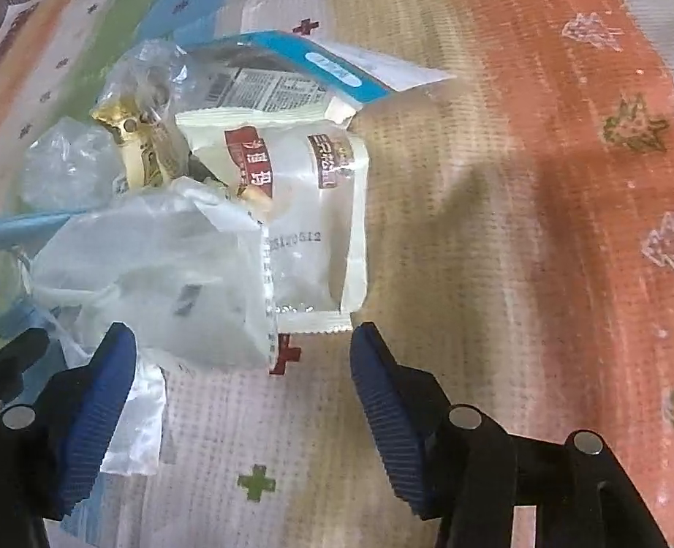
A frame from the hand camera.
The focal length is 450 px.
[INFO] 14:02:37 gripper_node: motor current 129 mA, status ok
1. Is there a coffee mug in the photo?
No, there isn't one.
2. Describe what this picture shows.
A gripper with two dark ridged fingers is over a colourful striped cloth, near a pile of plastic packets and crumpled wrappers.
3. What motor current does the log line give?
The log line gives a motor current of 129 mA.
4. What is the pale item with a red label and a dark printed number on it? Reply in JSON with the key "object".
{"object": "wrapper packet"}
5. Which has the lower depth value, the spot at x=222, y=8 or the white bag at pixel x=167, y=286?
the white bag at pixel x=167, y=286
6. How far away does the spot at x=235, y=402 sit from the point where this was shot? Answer in cm. Round it.
19 cm
7. What's the distance between the white bag at pixel x=167, y=286 and the spot at x=224, y=425? Answer in cm. Round it.
9 cm
